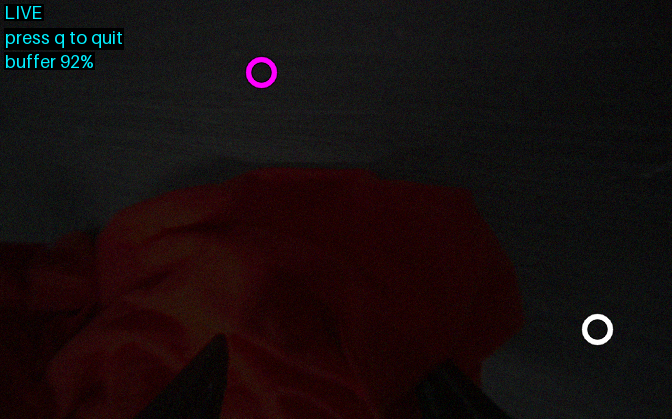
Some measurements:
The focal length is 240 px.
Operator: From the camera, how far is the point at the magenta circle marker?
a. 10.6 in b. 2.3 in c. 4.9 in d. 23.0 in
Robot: c
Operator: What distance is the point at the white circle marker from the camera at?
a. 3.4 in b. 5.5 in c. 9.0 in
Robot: a
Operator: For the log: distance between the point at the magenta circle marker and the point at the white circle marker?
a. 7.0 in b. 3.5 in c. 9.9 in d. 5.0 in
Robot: a
